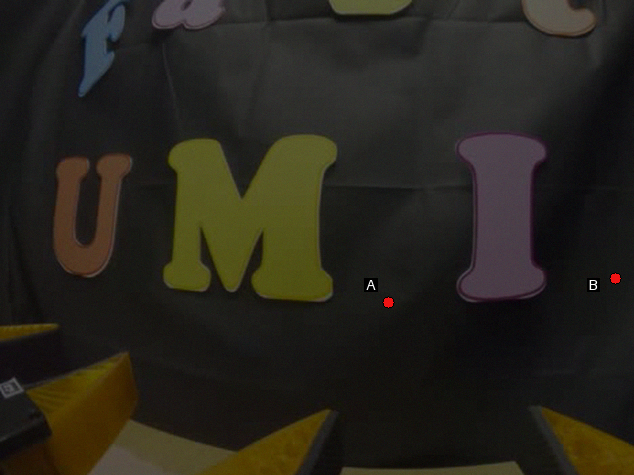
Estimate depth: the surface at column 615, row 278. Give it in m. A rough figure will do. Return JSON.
{"estimate_m": 0.65}
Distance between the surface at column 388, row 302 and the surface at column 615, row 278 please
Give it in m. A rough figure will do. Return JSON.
{"estimate_m": 0.41}
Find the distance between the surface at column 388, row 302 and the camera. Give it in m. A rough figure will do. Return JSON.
{"estimate_m": 0.71}
